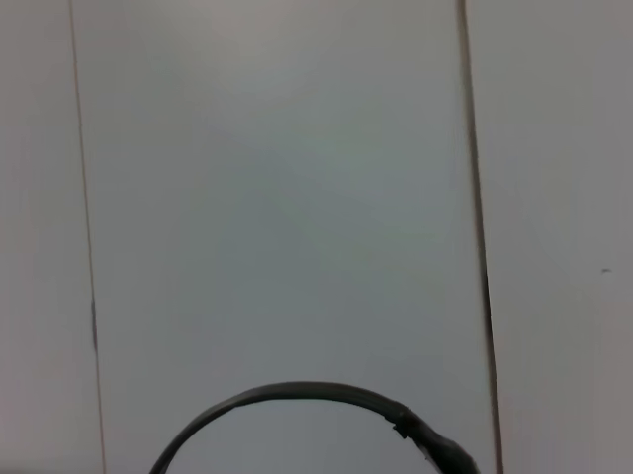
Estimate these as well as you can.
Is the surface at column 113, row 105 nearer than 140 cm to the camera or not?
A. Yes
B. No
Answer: A
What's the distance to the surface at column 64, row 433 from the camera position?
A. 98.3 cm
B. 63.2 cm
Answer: B
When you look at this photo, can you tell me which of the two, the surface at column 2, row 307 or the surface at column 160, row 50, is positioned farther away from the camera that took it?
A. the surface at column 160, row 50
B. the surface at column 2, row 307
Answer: B
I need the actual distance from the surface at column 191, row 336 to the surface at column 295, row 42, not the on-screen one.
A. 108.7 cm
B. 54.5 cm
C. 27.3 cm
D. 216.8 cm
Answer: C
